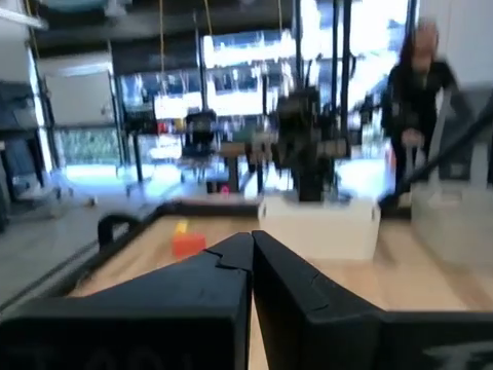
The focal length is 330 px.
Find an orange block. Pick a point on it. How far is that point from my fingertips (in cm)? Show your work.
Where the fingertips would meet: at (248, 246), depth ~ 11.0 cm
Orange block: at (188, 243), depth ~ 60.6 cm
Forward = object depth - fingertip depth = 60.6 - 11.0 = 49.6 cm
Right of the fingertips ~ -6.4 cm
Down from the fingertips ~ 8.1 cm
Straight-line distance = sqrt(forward**2 + right**2 + down**2) = sqrt(49.6**2 + (-6.4)**2 + 8.1**2) = 50.7 cm
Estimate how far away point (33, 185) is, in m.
4.30
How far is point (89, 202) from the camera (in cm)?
390.7
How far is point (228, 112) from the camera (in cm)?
446.2
